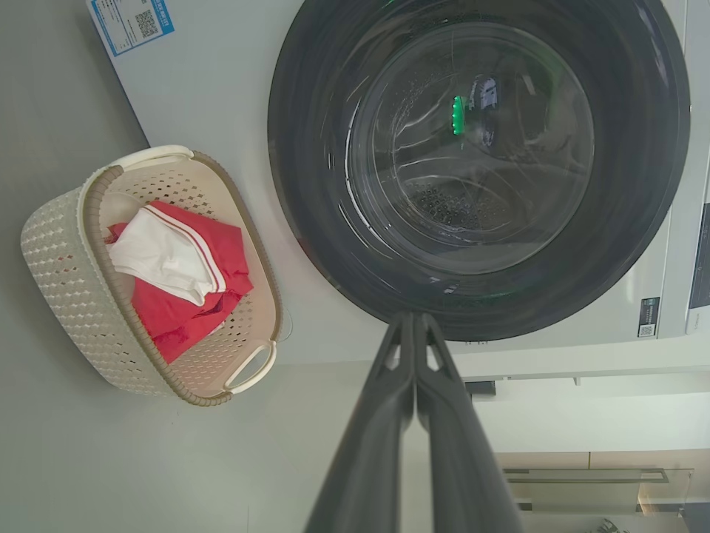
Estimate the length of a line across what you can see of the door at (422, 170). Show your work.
Actual size ≈ 47.1 cm
Edges: (271, 170), (681, 170)
Apparent size = 681 − 271 = 410 px
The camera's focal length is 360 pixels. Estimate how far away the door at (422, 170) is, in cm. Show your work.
Depth = focal length × actual size / apparent size = 360 × 47.1 / 410 = 41.4 cm
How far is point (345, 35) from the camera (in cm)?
38.5
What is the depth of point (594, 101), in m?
0.400
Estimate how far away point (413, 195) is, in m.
0.500
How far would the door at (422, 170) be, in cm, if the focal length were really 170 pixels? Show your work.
Depth = focal length × actual size / apparent size = 170 × 47.1 / 410 = 19.5 cm
